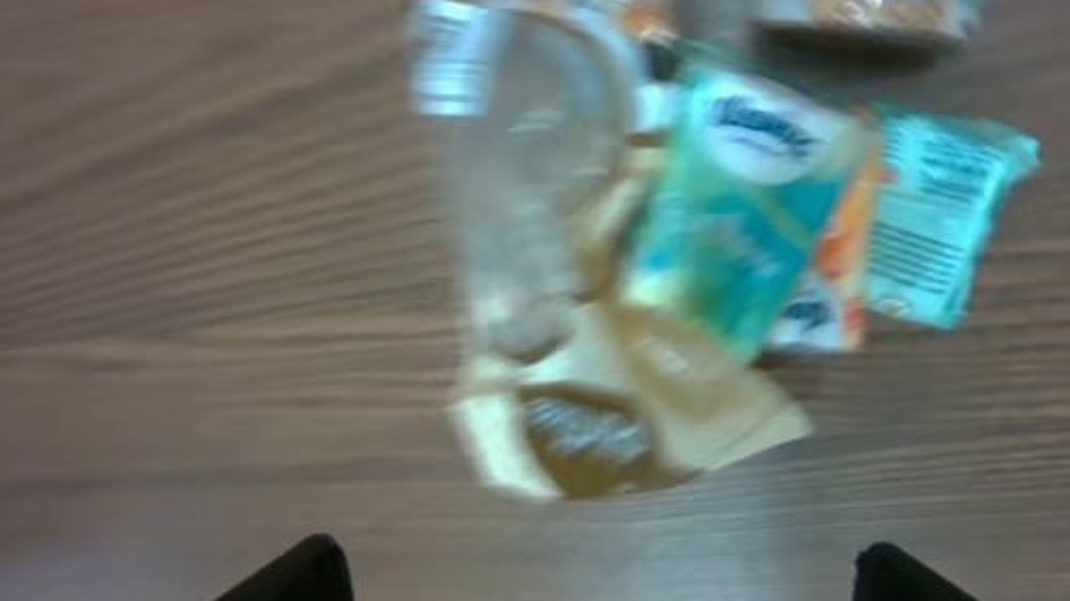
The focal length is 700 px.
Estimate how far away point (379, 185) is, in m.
0.286
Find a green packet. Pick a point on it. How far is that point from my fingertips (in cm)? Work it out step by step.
Where the fingertips would meet: pixel (617, 576), depth ≈ 9.5 cm
Green packet: pixel (955, 161), depth ≈ 21.9 cm
Forward = object depth − fingertip depth = 21.9 − 9.5 = 12.4 cm
Right of the fingertips ≈ 10.7 cm
Down from the fingertips ≈ -8.6 cm
Total distance = √(forward² + right² + down²) = √(12.4² + 10.7² + (-8.6)²) = 18.5 cm
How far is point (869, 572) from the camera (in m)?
0.091
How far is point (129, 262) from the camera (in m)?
0.318
